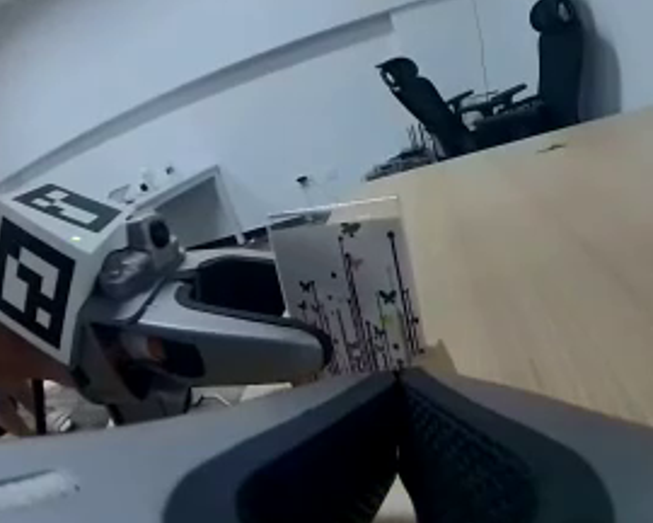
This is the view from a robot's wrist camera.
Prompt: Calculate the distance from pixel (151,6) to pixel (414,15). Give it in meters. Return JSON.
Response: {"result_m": 2.10}

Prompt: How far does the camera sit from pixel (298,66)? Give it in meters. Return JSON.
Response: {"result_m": 2.53}

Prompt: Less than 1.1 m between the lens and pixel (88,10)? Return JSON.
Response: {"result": false}

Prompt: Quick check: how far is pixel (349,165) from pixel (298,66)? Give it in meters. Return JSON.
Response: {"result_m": 0.86}

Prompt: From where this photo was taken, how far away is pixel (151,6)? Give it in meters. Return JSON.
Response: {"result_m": 2.45}

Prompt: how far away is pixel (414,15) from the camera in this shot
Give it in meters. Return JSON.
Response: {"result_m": 2.13}

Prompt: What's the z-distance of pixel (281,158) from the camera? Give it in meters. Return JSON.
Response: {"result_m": 2.92}

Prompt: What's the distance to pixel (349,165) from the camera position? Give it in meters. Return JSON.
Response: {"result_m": 2.83}

